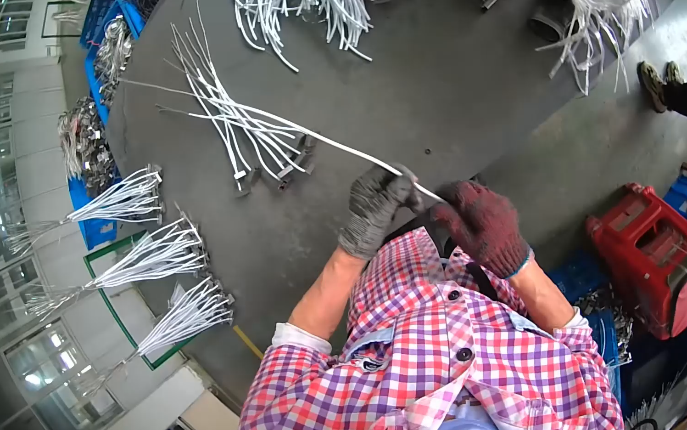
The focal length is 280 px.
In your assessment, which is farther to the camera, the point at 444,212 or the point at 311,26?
the point at 311,26

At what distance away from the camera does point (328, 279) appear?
0.369 metres

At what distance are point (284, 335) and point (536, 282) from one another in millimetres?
341

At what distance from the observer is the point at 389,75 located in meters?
0.434

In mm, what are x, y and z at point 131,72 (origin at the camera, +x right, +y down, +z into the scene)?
(-750, -474, 680)

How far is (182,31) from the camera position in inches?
21.65

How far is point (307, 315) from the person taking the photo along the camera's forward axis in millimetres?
371

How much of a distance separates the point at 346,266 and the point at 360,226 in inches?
2.39

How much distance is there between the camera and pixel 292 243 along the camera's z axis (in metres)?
0.620

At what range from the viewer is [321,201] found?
561mm

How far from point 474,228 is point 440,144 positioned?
8.14 inches

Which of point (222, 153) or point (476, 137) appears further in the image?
point (222, 153)

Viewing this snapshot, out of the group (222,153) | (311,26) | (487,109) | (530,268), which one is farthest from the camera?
(222,153)

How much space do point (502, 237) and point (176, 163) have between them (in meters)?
0.781

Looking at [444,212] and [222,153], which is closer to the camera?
[444,212]

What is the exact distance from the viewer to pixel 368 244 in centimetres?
34.1

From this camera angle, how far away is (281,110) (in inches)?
20.94

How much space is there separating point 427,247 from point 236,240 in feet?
1.526

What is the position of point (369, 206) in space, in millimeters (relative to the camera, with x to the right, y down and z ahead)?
(31, -9, 329)

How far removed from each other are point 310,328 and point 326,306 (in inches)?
1.56

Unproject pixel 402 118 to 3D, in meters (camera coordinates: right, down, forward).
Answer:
(0.101, -0.164, 0.455)

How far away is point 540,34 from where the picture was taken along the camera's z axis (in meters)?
0.306

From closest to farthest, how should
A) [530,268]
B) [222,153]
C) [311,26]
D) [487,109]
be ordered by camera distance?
[530,268] < [487,109] < [311,26] < [222,153]
